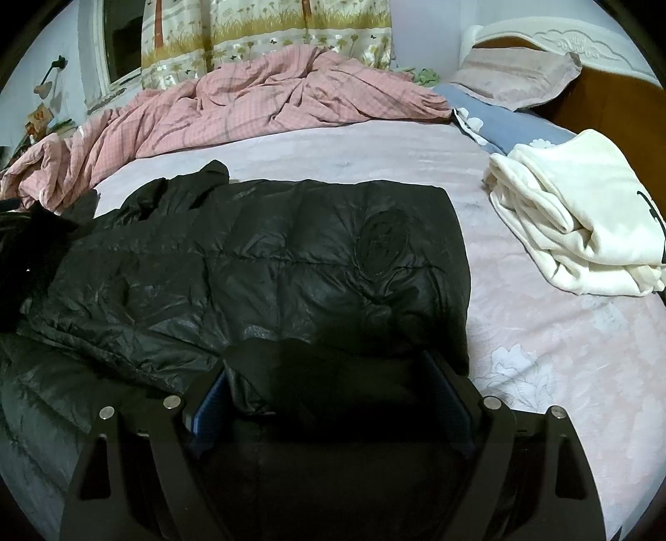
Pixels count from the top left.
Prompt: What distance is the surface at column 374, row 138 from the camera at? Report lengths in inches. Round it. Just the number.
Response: 16

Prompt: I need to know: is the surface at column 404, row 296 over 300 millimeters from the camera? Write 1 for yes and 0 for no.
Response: 0

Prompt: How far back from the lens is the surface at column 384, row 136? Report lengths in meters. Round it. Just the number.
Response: 0.42

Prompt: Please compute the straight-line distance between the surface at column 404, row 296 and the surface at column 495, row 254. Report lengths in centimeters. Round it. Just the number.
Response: 15

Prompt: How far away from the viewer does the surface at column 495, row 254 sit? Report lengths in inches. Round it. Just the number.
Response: 8

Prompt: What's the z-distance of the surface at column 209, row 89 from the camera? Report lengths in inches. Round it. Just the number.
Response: 20

